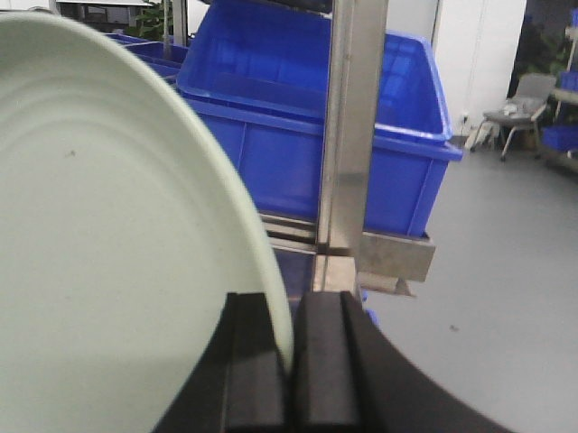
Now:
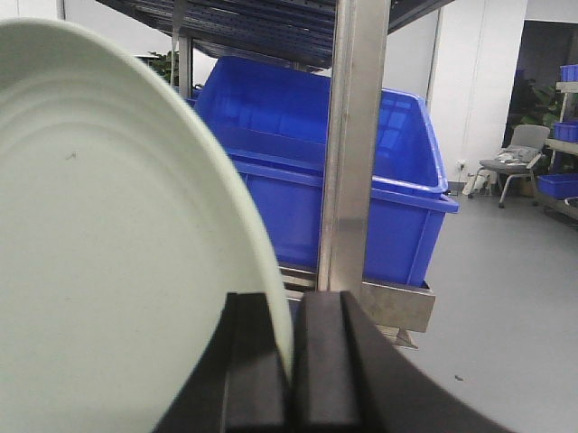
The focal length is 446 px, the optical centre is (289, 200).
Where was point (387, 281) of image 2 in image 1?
[388, 231]
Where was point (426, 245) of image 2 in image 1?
[428, 195]
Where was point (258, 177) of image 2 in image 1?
[257, 125]
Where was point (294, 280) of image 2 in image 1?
[294, 231]
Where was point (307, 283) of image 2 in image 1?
[307, 234]
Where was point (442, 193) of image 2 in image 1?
[446, 141]
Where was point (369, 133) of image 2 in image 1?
[372, 77]
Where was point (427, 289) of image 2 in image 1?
[427, 239]
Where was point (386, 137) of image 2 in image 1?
[389, 83]
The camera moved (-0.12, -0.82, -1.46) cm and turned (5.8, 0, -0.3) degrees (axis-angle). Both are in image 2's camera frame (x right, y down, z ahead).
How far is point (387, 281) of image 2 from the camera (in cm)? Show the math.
Match in image 1: (388, 231)
Lens distortion: small
With the camera's turn undone = (388, 231) rotated by (-5.8, 0, 0.3) degrees = (389, 277)
Disparity in y = 277 − 281 = -4 px, too small to triangulate
Estimated depth ≈ 70.5 cm
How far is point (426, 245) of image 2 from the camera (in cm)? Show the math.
Match in image 1: (428, 195)
Lens distortion: small
With the camera's turn undone = (428, 195) rotated by (-5.8, 0, 0.3) degrees = (428, 241)
Disparity in y = 241 − 245 = -4 px, too small to triangulate
Estimated depth ≈ 69.7 cm
